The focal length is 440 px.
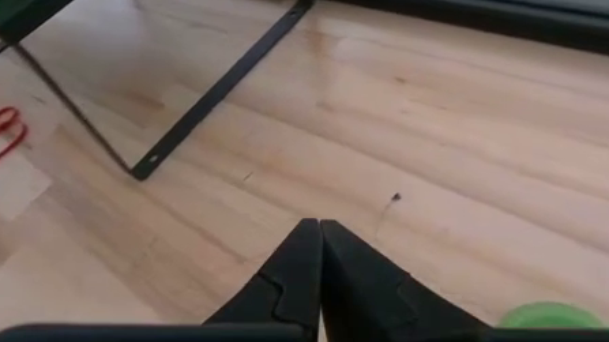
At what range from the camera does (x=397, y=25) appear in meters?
0.341

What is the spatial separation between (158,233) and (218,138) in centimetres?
7.9

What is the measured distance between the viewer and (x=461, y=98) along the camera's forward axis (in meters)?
0.285

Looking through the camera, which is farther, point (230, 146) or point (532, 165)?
point (230, 146)

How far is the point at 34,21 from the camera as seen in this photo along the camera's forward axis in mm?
201

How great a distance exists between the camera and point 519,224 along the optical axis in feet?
0.751

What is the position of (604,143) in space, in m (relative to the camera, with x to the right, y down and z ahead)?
(0.163, -0.015, 0.246)

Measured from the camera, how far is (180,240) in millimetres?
267

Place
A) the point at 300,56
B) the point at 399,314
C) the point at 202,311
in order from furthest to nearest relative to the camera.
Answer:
1. the point at 300,56
2. the point at 202,311
3. the point at 399,314

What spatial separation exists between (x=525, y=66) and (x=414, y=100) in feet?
0.243

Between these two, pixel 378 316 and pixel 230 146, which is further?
pixel 230 146

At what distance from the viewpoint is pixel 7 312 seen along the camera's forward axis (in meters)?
0.262

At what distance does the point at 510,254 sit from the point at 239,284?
0.140m

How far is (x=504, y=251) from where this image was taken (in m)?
0.223

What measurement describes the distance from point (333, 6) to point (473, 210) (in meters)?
0.220

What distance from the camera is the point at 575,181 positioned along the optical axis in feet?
0.774

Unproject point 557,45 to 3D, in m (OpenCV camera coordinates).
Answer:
(0.166, -0.083, 0.295)
